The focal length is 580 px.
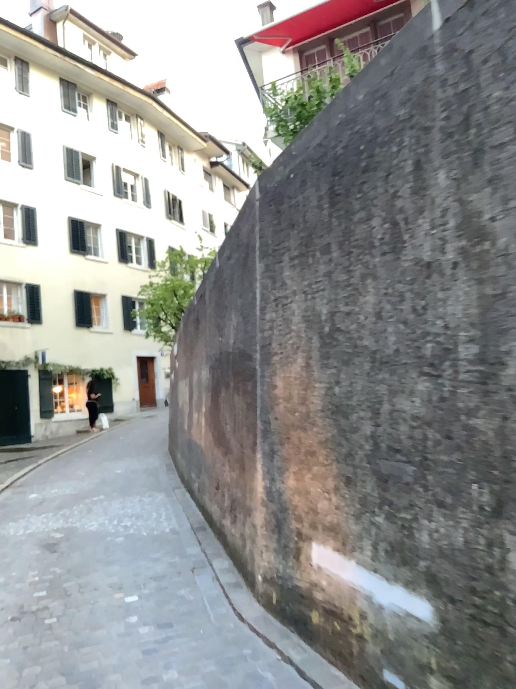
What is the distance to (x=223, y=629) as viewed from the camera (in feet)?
10.8

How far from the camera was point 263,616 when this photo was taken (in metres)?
3.38

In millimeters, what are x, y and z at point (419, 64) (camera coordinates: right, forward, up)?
(695, 2473, 1164)

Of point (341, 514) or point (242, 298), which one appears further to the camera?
point (242, 298)

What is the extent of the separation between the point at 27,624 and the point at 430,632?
262 centimetres

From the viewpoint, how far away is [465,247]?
214 centimetres

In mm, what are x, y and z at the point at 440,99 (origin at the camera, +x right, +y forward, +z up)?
(739, 2322, 953)

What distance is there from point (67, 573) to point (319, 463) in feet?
8.72

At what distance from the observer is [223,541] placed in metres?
4.80

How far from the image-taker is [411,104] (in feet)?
8.22

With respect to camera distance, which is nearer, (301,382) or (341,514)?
(341,514)

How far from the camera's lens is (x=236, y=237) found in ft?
16.2

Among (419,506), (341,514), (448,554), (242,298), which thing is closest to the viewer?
(448,554)

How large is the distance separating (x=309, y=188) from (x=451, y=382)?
158 centimetres

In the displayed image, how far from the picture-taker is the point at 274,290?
12.1ft

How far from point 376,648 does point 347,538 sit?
0.47 metres

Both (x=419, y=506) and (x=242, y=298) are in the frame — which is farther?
(x=242, y=298)

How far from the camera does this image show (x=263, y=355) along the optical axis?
3.75 metres

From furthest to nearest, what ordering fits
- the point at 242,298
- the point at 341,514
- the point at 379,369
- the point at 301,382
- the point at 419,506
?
the point at 242,298, the point at 301,382, the point at 341,514, the point at 379,369, the point at 419,506

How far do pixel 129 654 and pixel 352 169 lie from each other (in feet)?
9.20

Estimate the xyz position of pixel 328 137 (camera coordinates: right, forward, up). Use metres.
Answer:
(0.38, 3.11, 1.07)

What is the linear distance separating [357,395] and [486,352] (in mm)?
822

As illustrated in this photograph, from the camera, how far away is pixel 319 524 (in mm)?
2961
